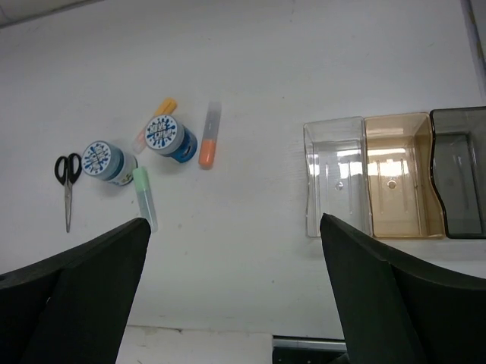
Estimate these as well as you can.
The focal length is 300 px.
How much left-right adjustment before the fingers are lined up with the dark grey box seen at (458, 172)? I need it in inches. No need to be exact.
12 in to the right.
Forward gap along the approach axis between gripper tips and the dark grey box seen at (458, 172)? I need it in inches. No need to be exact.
8 in.
